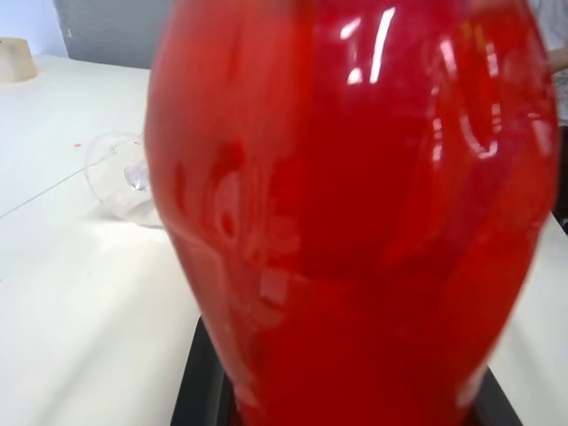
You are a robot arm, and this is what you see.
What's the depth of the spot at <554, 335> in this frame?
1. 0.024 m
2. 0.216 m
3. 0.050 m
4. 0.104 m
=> 2.
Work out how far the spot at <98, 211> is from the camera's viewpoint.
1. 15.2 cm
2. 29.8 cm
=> 2.
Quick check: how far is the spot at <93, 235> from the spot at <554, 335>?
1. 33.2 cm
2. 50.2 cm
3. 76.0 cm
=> 1.
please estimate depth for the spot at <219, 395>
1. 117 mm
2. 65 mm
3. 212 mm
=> 2.
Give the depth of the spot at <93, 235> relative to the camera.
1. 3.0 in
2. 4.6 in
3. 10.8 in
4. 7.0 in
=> 3.
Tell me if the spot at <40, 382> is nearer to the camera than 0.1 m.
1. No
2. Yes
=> 1.
